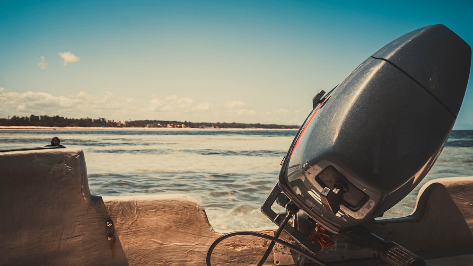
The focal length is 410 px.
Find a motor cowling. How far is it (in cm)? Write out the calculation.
Pixel: (378, 129)
Opposite edges: (306, 212), (459, 37)
Apparent span = √((459 - 306)² + (212 - 37)²) = 232 px
Real span ≈ 48.0 cm
Distance = focal length × real span / apparent span = 410 × 48.0 / 232 = 84.8 cm
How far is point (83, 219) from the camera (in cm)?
103.4
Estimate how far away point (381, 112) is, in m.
0.84
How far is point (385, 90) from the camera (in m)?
0.86
